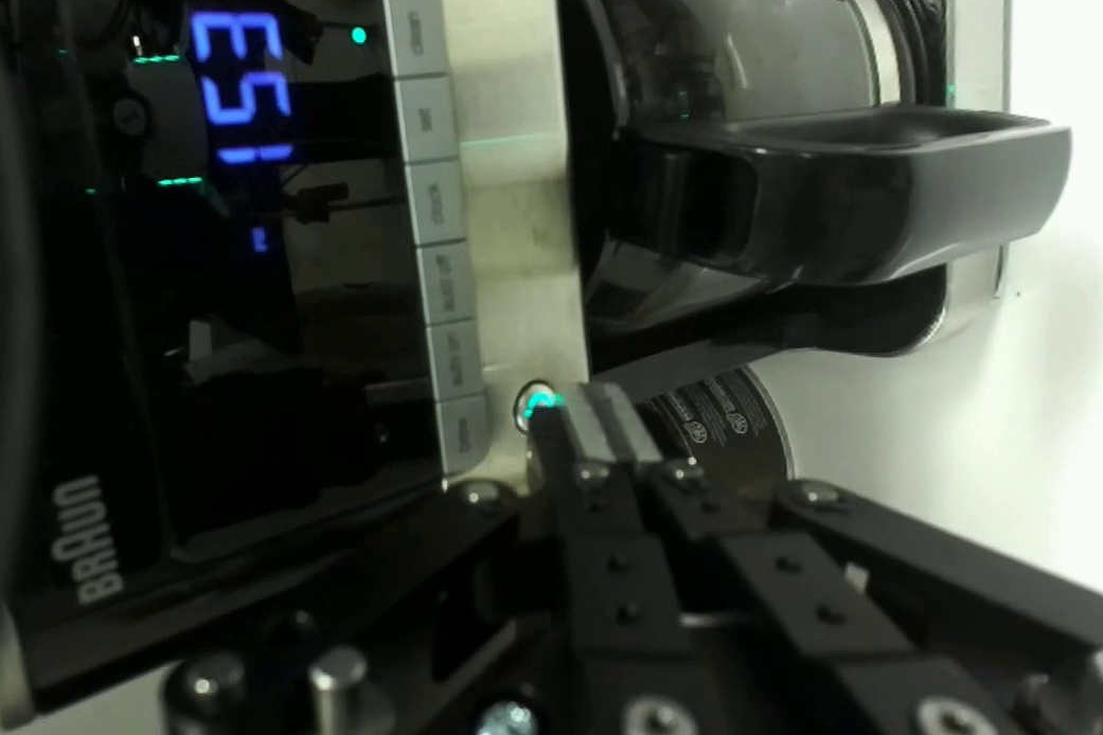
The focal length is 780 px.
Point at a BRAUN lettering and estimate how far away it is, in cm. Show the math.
Location: (84, 545)
Edges: (68, 482), (95, 602)
Apparent size = sqrt((95 - 68)**2 + (602 - 482)**2) = 123 px
Real size ~ 2.2 cm
Distance = focal length * real size / apparent size = 780 * 2.2 / 123 = 14.0 cm
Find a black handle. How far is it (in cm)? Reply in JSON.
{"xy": [833, 198], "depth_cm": 16.9}
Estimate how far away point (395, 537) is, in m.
0.109
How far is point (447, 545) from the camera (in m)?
0.107
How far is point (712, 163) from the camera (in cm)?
18.2
